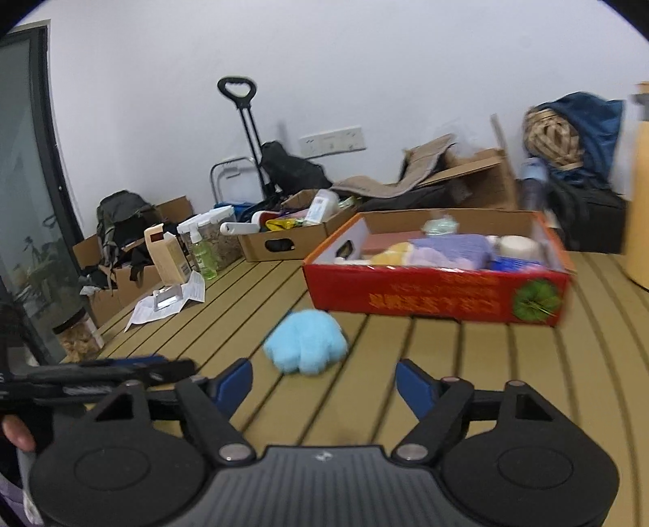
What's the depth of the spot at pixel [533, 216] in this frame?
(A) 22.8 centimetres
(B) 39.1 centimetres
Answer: B
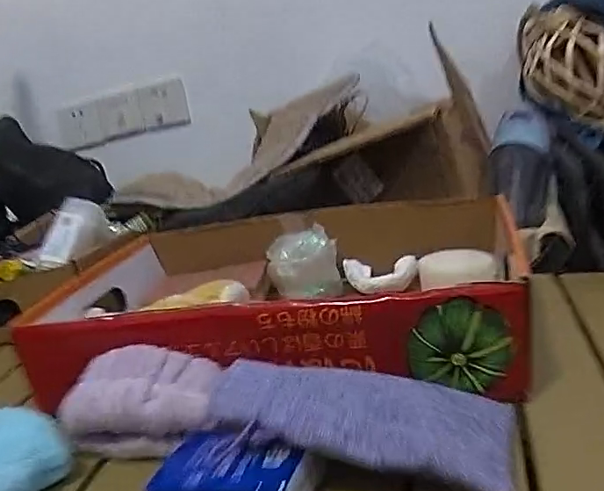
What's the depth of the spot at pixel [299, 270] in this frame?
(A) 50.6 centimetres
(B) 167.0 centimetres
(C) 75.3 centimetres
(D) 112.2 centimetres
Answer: A
